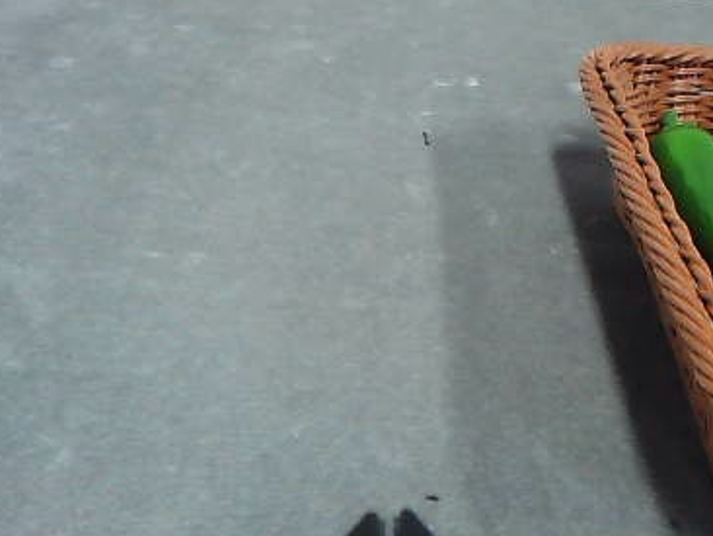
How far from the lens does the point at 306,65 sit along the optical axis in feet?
1.75

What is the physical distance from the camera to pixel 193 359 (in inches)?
12.18

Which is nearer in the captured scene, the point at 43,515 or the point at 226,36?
the point at 43,515

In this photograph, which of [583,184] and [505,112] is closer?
[583,184]

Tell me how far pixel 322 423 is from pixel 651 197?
136 millimetres

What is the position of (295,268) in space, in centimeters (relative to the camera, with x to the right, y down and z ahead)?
(-2.5, 0.0, 36.0)

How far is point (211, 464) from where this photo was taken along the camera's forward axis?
26.9 cm

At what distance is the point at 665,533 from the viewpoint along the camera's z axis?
0.834 ft

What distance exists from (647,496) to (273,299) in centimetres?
15.4

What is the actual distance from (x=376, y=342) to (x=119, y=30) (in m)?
0.33

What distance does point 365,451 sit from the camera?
277 mm

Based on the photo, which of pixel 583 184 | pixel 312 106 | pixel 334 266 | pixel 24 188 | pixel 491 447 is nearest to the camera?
pixel 491 447

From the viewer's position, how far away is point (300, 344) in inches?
12.58

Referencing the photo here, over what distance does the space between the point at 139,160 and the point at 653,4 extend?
428 mm

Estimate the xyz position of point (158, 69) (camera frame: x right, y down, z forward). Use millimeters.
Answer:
(-112, -112, 517)

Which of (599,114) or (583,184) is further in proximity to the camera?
(583,184)

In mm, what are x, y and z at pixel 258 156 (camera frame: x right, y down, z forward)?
(-48, -54, 436)

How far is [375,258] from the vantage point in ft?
1.21

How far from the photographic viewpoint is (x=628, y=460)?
0.910 feet

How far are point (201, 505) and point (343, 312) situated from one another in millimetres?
104

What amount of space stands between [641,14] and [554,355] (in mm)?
414

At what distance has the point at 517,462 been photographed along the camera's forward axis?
0.904 feet

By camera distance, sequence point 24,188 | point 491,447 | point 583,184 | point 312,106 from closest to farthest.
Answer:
point 491,447 < point 24,188 < point 583,184 < point 312,106
